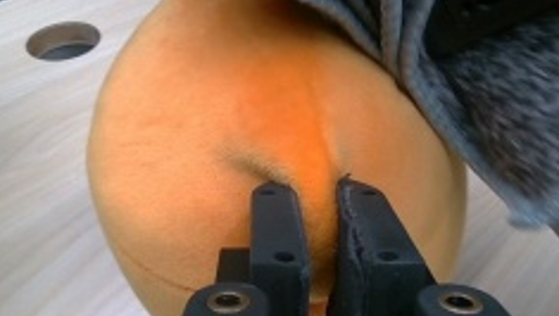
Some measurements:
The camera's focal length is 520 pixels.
From the lens, the spot at 503,184 is about fifteen centimetres away.
The distance from the spot at 457,96 to the spot at 70,257 is eighteen centimetres.
The estimated depth of the spot at 8,250 from the camera is twenty-three centimetres.
The estimated depth of the spot at 457,96 from the camera is fourteen centimetres.
